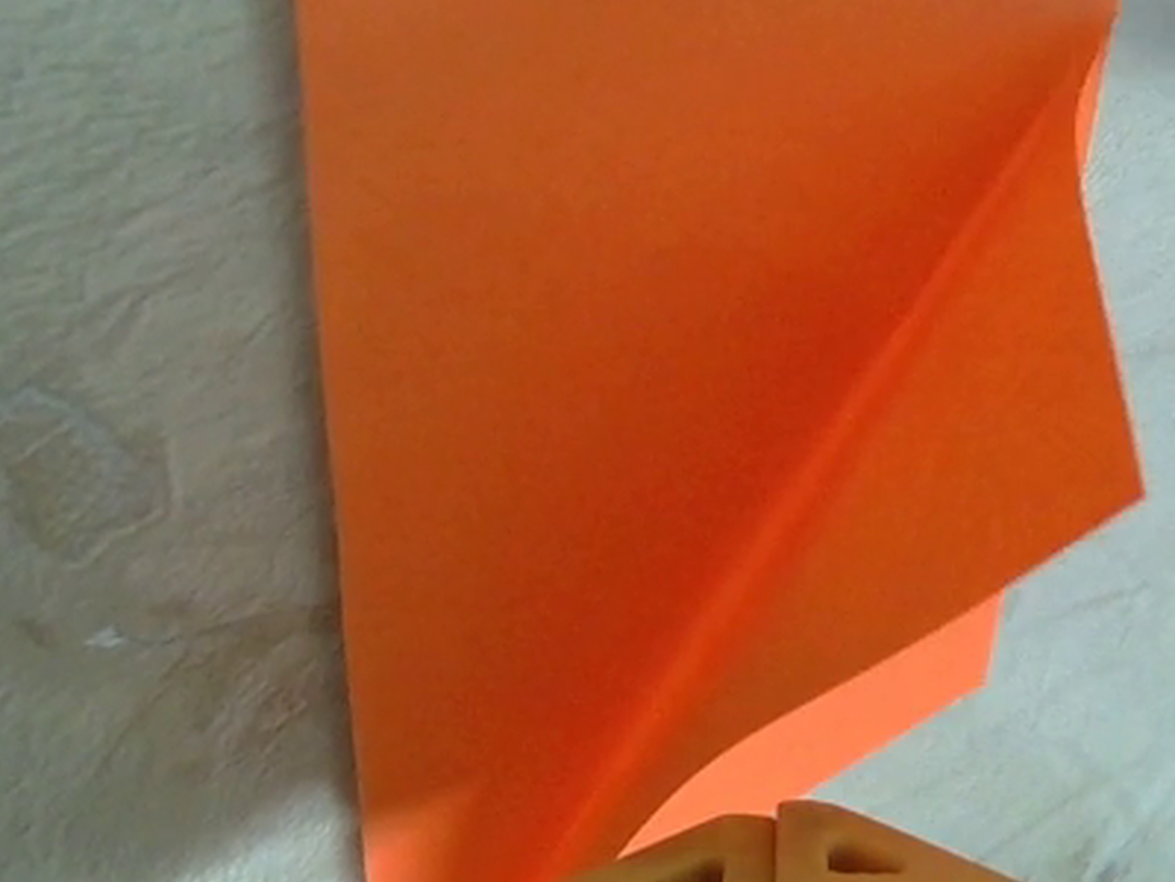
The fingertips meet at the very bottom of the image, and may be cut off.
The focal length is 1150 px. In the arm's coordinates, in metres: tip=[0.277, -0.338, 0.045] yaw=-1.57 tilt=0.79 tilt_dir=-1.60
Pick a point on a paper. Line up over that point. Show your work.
Paper: pixel (682, 95)
Spot straight below the gripper: (572, 706)
Offset right in the image ~ 0.015 m
Offset up in the image ~ 0.056 m
Image right, in the arm's axes = (cos(yaw), sin(yaw)) = (cos(-1.57), sin(-1.57)) = (0.001, -1.000)
Image up, in the arm's axes = (-sin(yaw), cos(yaw)) = (1.000, 0.001)
Move = offset right * image right + offset up * image up = 0.015 * (0.001, -1.000) + 0.056 * (1.000, 0.001) = (0.056, -0.015) m
Goal = tip + move = (0.277, -0.338) + (0.056, -0.015) = (0.333, -0.353) m
Distance to move = sqrt(0.056**2 + (-0.015)**2) = 0.058 m
Lined up before moving (within 0.02 m)? 0.058 >= 0.02, so no
